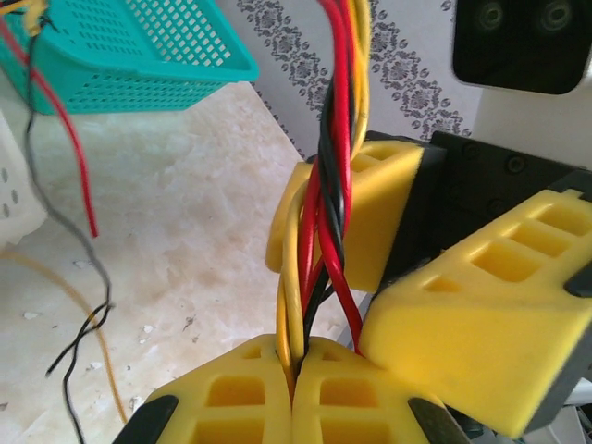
Query: Am I right that the spot at pixel 193,21 is closer to the camera than the spot at pixel 146,404, or not? True or false?
Result: false
Query: Am I right that the spot at pixel 123,324 is closer to the camera than the spot at pixel 186,289, or not? True or false?
Result: true
Query: Am I right that the spot at pixel 310,351 is closer to the camera than the spot at pixel 380,72, or not? True or false?
Result: true
